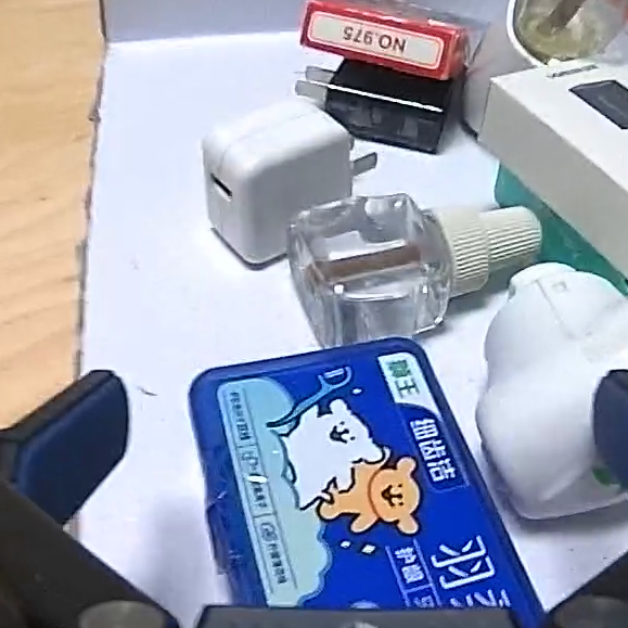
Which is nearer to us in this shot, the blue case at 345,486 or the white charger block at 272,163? the blue case
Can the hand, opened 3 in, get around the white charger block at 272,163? yes
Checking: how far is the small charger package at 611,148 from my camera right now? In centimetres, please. around 22.6 cm
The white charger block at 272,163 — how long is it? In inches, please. around 2.0 in
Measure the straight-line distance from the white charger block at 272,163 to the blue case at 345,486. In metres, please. around 0.107 m
